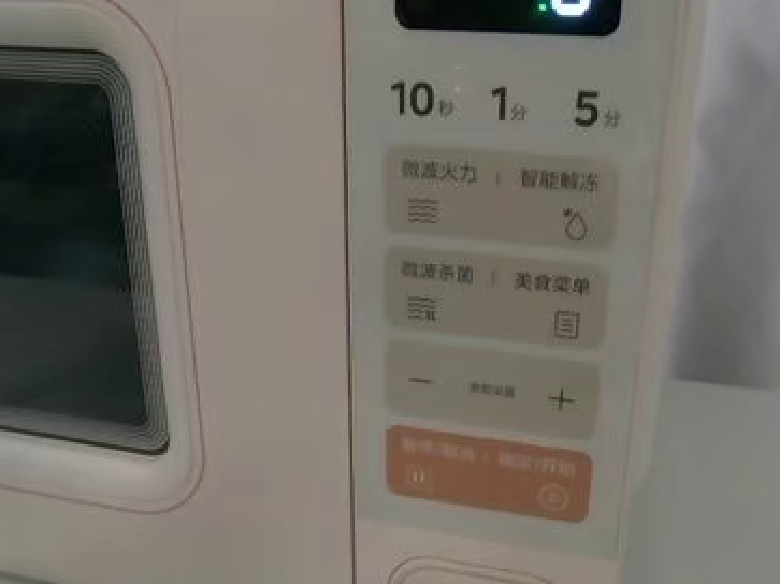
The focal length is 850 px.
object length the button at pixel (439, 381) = 5.7 centimeters.
